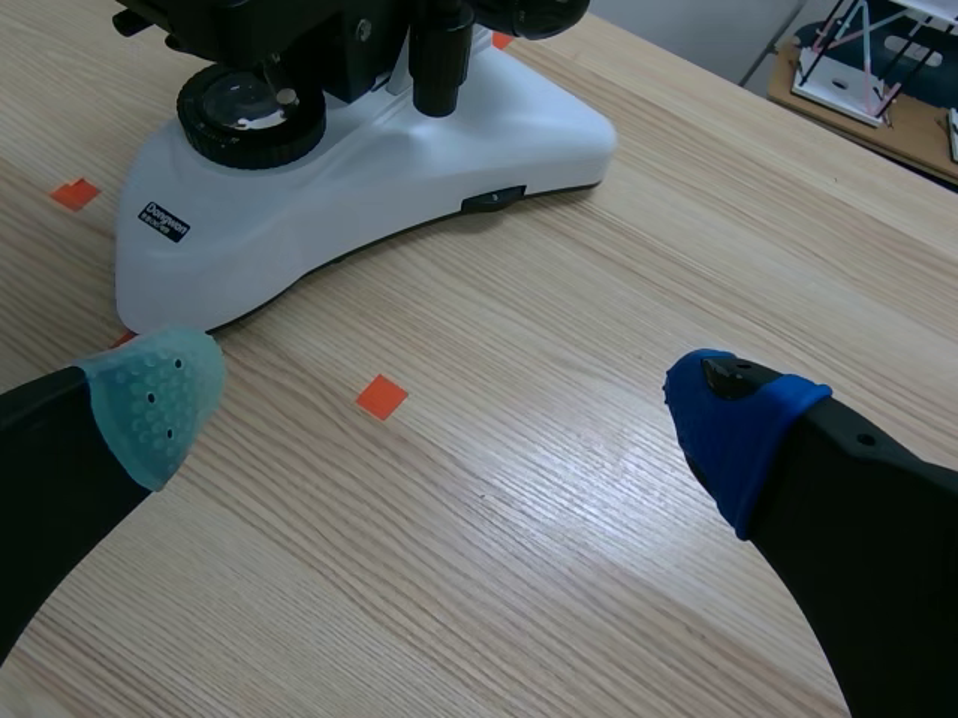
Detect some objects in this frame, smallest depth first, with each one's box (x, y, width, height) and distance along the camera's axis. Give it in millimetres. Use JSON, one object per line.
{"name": "white microscope", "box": [114, 0, 501, 334], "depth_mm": 273}
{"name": "orange tape square", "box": [356, 374, 53, 46], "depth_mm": 299}
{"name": "orange tape square", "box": [49, 178, 51, 33], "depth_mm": 329}
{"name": "white metal frame", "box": [792, 0, 166, 127], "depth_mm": 1000}

